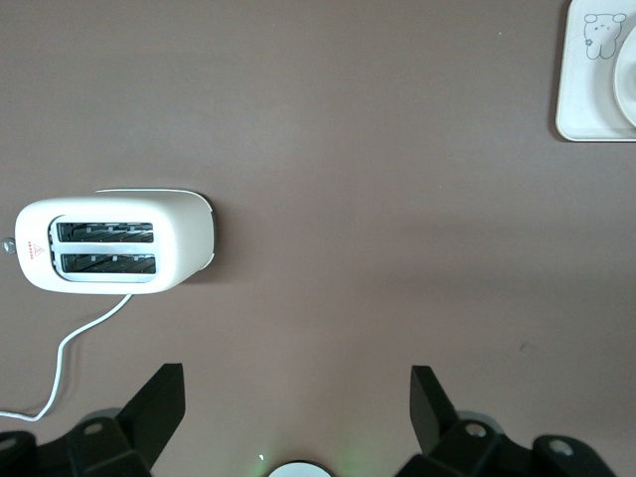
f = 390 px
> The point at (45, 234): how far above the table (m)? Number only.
0.159
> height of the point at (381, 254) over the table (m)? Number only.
0.000
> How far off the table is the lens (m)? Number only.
0.637
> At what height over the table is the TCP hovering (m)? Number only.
0.488
